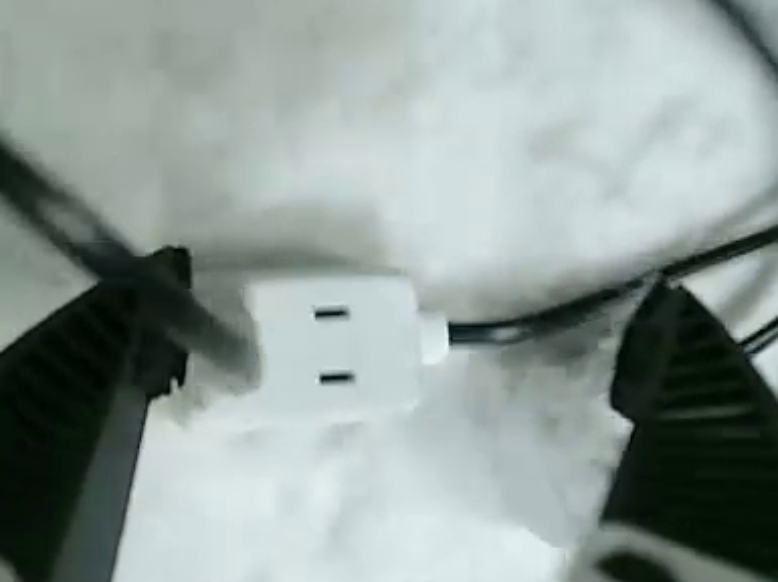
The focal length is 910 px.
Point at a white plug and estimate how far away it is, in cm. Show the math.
Location: (344, 340)
Endpoints: (310, 271), (314, 421)
Size in the image = √((314 − 310)² + (421 − 271)²) = 150 px
True size ≈ 2.8 cm
Distance = focal length × true size ÷ size in the image = 910 × 2.8 ÷ 150 = 17.0 cm
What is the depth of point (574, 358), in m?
0.201
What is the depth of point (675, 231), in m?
0.206
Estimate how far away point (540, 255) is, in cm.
20.1
